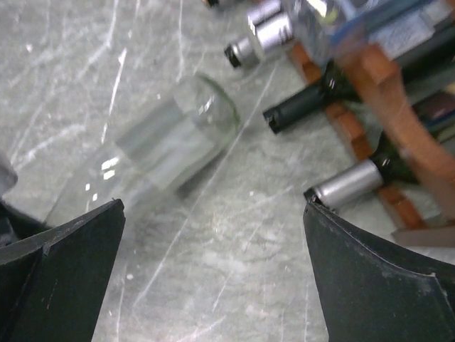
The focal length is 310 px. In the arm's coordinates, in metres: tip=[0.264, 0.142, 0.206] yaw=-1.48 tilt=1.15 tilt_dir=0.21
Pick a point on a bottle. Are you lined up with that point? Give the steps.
Bottle: at (183, 138)
Going straight down, the gripper lands at: (268, 233)
Error right in the image ≈ -0.080 m
Error up in the image ≈ 0.097 m
Image right, in the arm's axes = (cos(yaw), sin(yaw)) = (cos(-1.48), sin(-1.48)) = (0.091, -0.996)
Image up, in the arm's axes = (-sin(yaw), cos(yaw)) = (0.996, 0.091)
Move = error right * image right + error up * image up = -0.080 * (0.091, -0.996) + 0.097 * (0.996, 0.091) = (0.089, 0.089) m
Goal = tip + move = (0.264, 0.142) + (0.089, 0.089) = (0.353, 0.231) m
Distance to move = sqrt(0.089^2 + 0.089^2) = 0.126 m
Lined up (within 0.02 m)? 0.126 >= 0.02, so no
